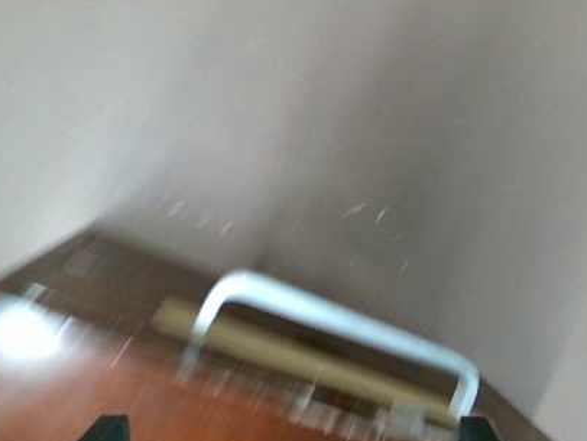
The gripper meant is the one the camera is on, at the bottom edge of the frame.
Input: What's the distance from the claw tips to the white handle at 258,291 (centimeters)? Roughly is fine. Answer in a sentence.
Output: From the end effector fingertips to the white handle at 258,291 it is 16 cm.
